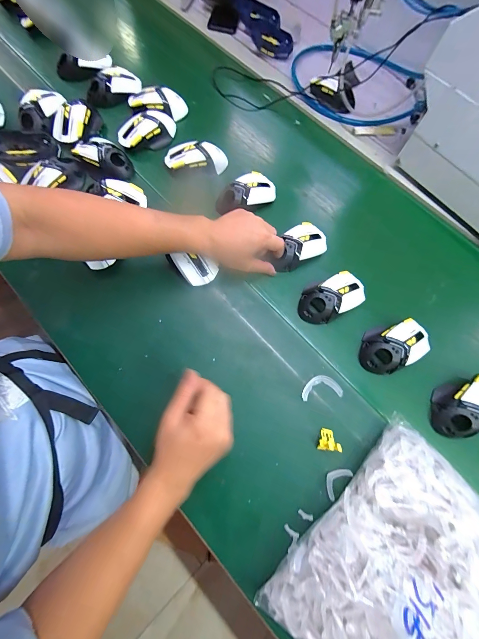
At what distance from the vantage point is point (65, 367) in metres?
0.432

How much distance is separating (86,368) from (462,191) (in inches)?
28.33

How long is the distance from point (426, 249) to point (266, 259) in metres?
0.310

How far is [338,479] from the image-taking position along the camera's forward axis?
375 mm

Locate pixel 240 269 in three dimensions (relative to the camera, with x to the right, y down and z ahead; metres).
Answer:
(0.002, -0.081, 0.426)

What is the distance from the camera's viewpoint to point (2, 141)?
496 millimetres

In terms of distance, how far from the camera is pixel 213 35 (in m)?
0.694

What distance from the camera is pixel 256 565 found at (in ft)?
1.114

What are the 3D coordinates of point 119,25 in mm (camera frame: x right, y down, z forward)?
(-380, -933, 842)

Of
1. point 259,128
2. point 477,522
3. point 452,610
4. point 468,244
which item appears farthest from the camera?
point 259,128

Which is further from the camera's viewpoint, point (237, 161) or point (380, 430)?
point (237, 161)

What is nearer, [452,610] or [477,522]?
[452,610]

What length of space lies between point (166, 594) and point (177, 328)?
937 millimetres

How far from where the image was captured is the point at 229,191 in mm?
503

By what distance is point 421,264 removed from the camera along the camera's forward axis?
0.499m

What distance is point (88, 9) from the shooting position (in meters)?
0.858

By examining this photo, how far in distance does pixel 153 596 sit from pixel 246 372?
2.959ft

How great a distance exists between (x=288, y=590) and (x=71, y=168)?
2.378 ft

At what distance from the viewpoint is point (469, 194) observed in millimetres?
483

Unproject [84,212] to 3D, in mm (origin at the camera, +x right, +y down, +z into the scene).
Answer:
(-193, -133, 331)

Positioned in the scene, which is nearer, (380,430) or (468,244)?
(380,430)

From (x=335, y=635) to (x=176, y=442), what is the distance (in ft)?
0.868

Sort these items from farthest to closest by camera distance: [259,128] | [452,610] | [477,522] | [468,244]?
[259,128] → [468,244] → [477,522] → [452,610]
